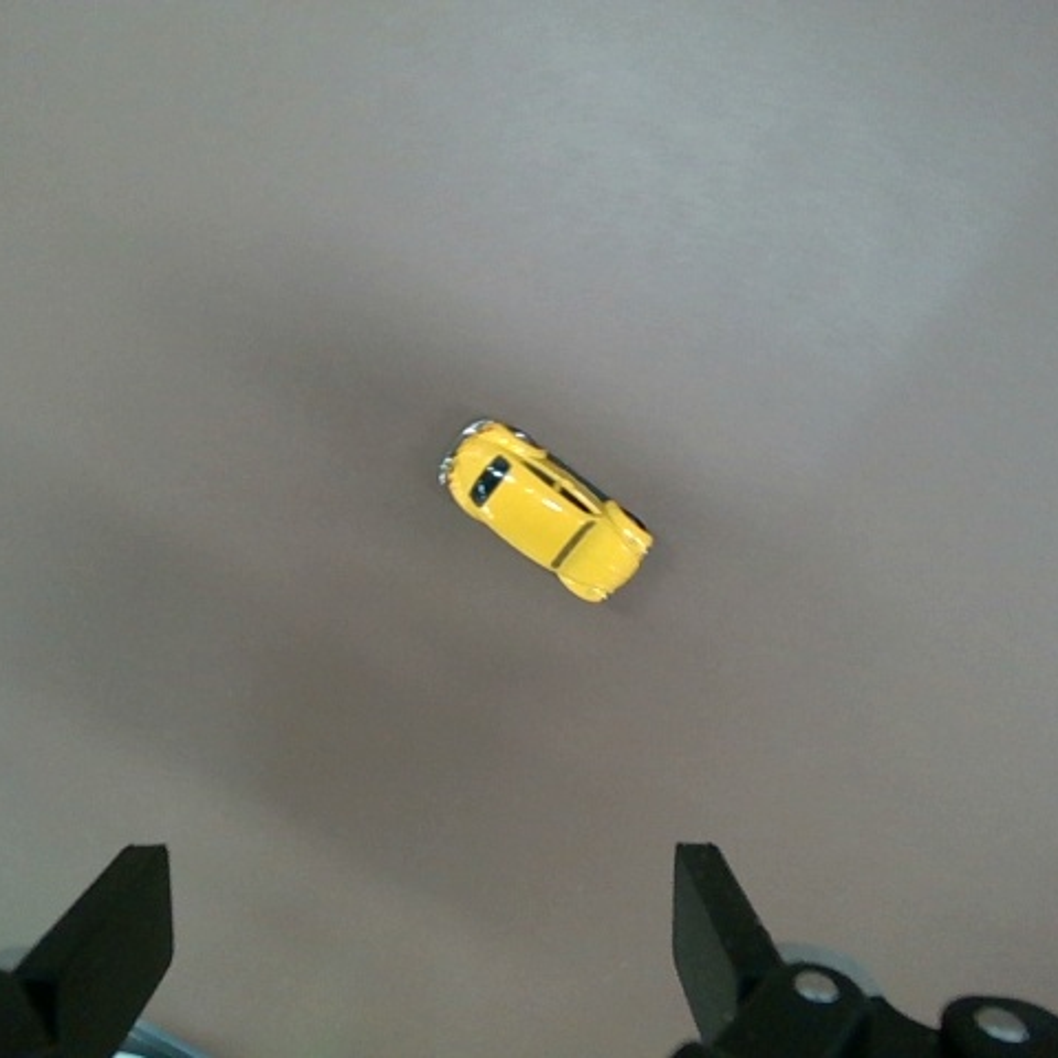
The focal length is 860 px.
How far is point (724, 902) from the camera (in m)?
0.126
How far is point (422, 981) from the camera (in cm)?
53.9
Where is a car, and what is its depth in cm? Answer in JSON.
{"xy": [541, 512], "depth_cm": 39.6}
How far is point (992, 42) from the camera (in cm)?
34.6
